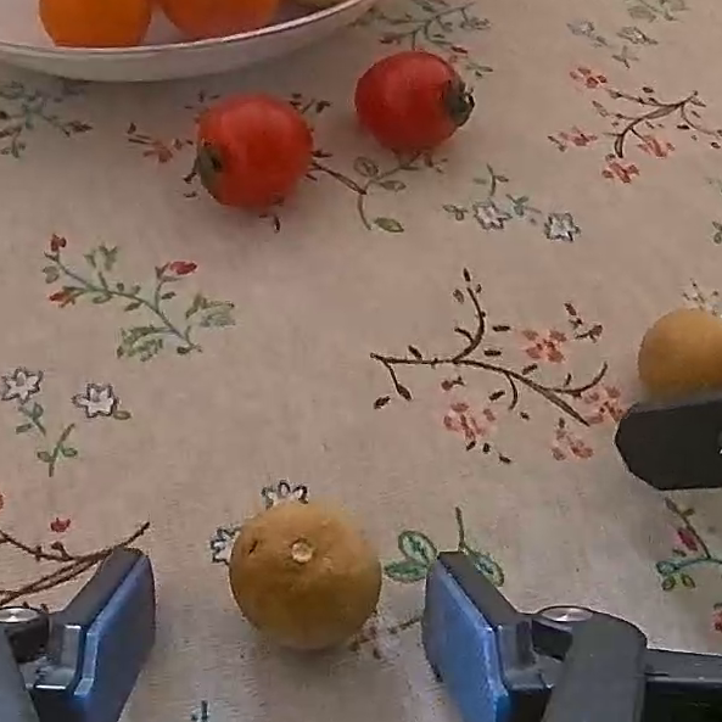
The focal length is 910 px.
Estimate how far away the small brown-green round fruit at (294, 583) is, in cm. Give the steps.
Physical span ≈ 2.3 cm
Edge pixels: (247, 617), (363, 536)
Span in the image = sqrt((363 - 247)^2 + (617 - 536)^2) = 141 px
Distance = focal length * physical span / span in the image = 910 * 2.3 / 141 = 14.8 cm
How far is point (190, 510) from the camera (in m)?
0.18
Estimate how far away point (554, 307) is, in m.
0.21
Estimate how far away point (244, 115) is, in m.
0.22
